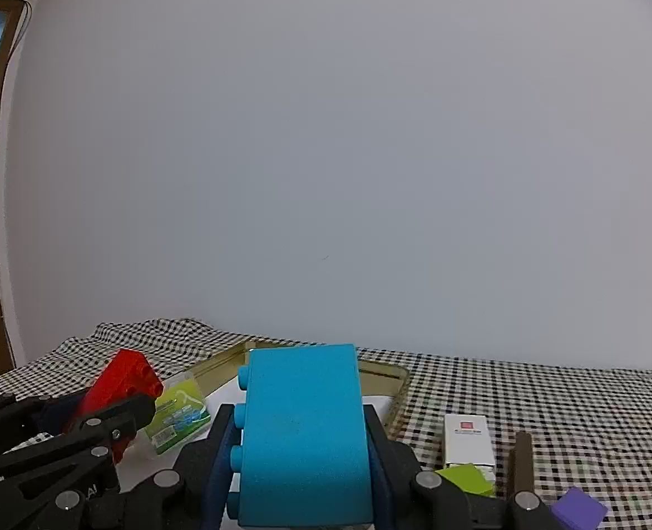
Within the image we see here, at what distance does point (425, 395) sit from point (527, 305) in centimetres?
25.7

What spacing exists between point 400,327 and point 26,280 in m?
1.185

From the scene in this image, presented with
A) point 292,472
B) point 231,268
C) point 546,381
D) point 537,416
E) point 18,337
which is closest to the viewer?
point 292,472

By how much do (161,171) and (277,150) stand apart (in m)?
0.265

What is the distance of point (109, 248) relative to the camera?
0.716 meters

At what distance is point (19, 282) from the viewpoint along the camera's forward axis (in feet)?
2.825

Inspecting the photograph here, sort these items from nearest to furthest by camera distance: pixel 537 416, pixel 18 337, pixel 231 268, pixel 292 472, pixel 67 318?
pixel 292 472, pixel 537 416, pixel 231 268, pixel 67 318, pixel 18 337

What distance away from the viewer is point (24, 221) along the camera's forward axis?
807 mm

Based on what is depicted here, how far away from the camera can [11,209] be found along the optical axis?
2.712 ft

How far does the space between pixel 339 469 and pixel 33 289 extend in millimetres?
1232

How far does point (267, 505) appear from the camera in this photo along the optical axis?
0.075 metres

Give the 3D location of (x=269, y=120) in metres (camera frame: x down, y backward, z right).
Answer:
(-0.268, -0.583, -0.096)

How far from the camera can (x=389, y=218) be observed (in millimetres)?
561

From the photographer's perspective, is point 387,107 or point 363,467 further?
point 387,107

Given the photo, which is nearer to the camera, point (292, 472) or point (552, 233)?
point (292, 472)

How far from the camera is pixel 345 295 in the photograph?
0.596m

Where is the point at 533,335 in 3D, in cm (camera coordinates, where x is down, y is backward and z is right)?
(10.7, -52.3, 37.5)

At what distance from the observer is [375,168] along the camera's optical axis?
1.822 ft

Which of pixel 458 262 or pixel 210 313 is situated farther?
pixel 210 313

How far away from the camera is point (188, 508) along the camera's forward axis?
5.8 cm

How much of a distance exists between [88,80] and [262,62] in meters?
0.539

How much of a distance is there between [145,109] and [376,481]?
0.813 meters

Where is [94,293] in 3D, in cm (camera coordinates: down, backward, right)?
(5.4, -75.2, -60.4)
